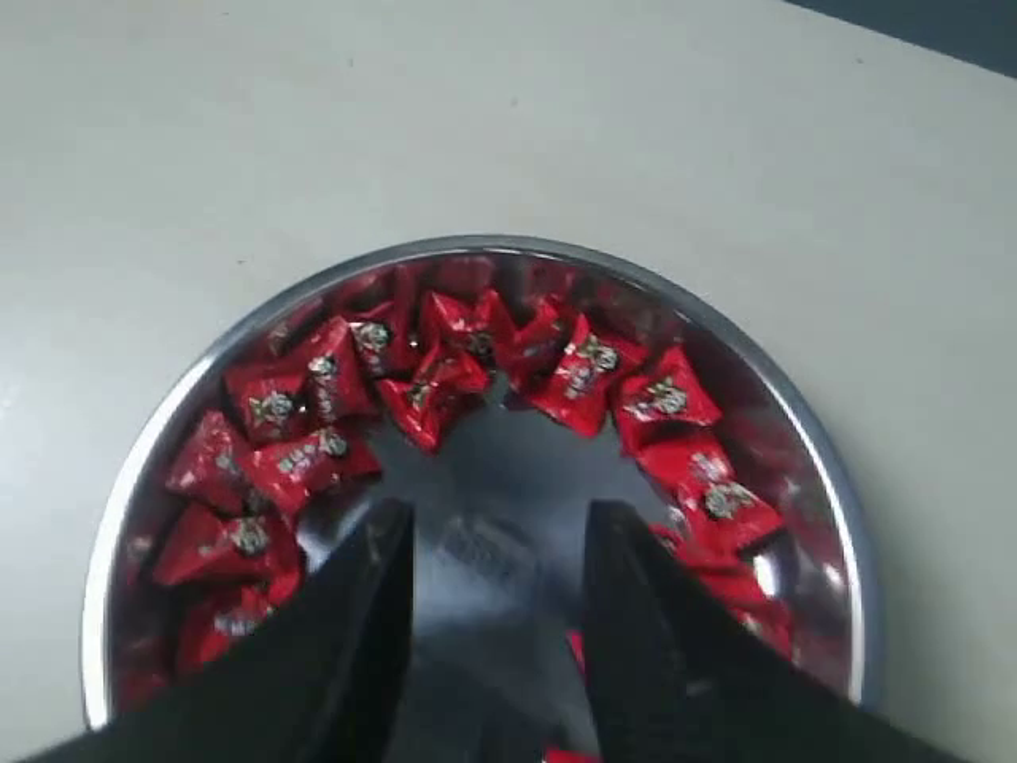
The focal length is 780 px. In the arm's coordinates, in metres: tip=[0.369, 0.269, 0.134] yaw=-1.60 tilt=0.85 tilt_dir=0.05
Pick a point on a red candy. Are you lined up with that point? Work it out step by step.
Red candy: at (595, 361)
Where the gripper would land if lowered vertically: (530, 667)
Error right in the picture ≈ 0.025 m
Error up in the picture ≈ 0.104 m
Picture right, in the arm's axes = (cos(yaw), sin(yaw)) = (cos(-1.60), sin(-1.60)) = (-0.029, -1.000)
Picture up, in the arm's axes = (-sin(yaw), cos(yaw)) = (1.000, -0.029)
Move = error right × picture right + error up × picture up = 0.025 × (-0.029, -1.000) + 0.104 × (1.000, -0.029) = (0.103, -0.028) m
Goal = tip + move = (0.369, 0.269) + (0.103, -0.028) = (0.472, 0.241) m
Distance to move = √(0.103² + (-0.028)²) = 0.107 m
Lined up (within 0.02 m)? 0.107 ≥ 0.02, so no
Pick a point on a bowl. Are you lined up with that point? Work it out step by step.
Bowl: at (506, 488)
Where the gripper would land if lowered vertically: (530, 667)
Error right in the picture ≈ -0.009 m
Error up in the picture ≈ 0.060 m
Picture right, in the arm's axes = (cos(yaw), sin(yaw)) = (cos(-1.60), sin(-1.60)) = (-0.029, -1.000)
Picture up, in the arm's axes = (-sin(yaw), cos(yaw)) = (1.000, -0.029)
Move = error right × picture right + error up × picture up = -0.009 × (-0.029, -1.000) + 0.060 × (1.000, -0.029) = (0.060, 0.007) m
Goal = tip + move = (0.369, 0.269) + (0.060, 0.007) = (0.429, 0.276) m
Distance to move = √(0.060² + 0.007²) = 0.060 m
Lined up (within 0.02 m)? 0.060 ≥ 0.02, so no
